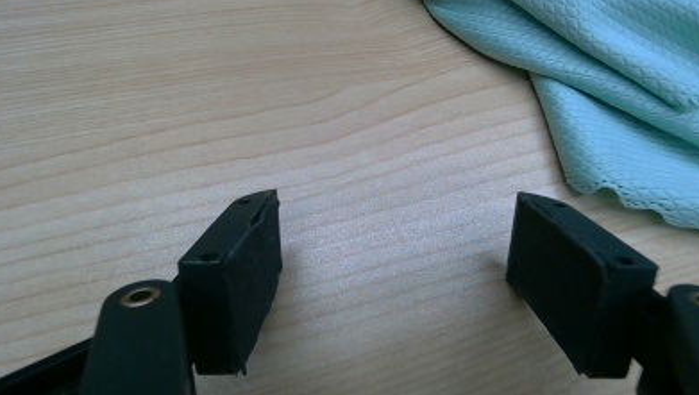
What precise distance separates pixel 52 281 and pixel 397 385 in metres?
0.095

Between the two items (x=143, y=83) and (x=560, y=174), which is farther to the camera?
(x=143, y=83)

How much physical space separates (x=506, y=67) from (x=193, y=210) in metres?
0.122

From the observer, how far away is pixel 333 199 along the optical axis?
0.117m

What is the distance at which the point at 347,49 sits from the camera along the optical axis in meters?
0.151

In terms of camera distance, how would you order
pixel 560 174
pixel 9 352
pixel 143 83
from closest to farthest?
pixel 9 352 → pixel 560 174 → pixel 143 83

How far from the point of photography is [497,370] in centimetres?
9.2

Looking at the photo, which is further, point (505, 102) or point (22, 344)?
point (505, 102)

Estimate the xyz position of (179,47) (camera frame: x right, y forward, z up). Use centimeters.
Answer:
(-6.7, 15.3, 5.9)

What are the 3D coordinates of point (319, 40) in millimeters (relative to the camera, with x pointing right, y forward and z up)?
(-12, 154, 62)

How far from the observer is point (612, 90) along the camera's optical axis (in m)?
0.125

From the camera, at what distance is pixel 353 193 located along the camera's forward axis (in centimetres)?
11.8

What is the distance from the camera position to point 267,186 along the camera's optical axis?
0.393 ft

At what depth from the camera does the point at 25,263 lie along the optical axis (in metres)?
0.108

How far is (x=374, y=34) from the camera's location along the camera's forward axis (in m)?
0.155

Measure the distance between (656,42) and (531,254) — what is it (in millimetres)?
102

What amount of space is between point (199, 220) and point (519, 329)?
9.3 centimetres

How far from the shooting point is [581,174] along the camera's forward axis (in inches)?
4.52

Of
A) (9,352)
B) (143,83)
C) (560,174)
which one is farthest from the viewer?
(143,83)

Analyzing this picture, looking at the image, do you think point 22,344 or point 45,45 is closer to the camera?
point 22,344

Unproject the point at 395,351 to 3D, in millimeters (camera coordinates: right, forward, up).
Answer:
(11, 95, -38)

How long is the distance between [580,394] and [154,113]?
0.150m

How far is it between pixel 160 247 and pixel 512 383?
9.9 cm
